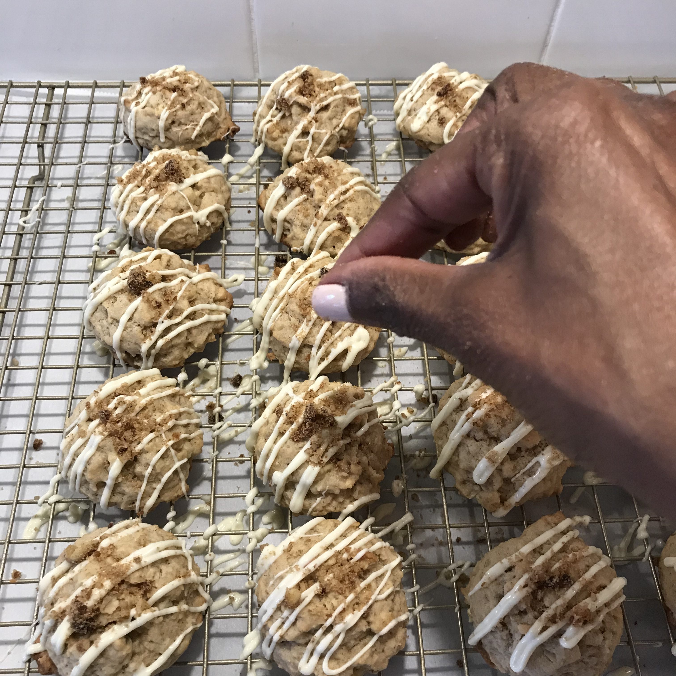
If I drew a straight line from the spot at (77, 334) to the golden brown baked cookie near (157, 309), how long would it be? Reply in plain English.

4.5 cm

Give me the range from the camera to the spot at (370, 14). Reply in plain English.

Approximately 42.6 cm.

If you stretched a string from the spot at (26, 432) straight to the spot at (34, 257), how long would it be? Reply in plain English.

Close to 8.3 cm.

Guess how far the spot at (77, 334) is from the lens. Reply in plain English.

Looks like 37.9 cm.

